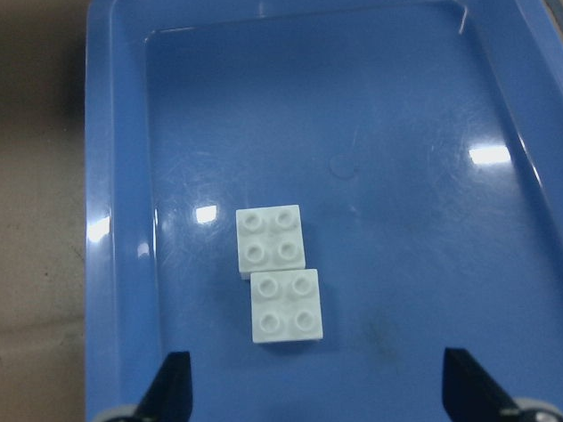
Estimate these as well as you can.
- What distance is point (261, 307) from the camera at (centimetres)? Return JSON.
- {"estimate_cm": 18.8}
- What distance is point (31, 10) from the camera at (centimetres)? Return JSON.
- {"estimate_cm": 27.5}
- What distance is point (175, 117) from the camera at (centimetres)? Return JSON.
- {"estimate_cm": 24.5}
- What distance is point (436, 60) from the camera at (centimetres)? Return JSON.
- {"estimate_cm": 25.9}
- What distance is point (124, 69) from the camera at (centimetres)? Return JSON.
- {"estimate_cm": 24.0}
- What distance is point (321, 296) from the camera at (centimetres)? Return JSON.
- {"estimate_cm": 21.0}
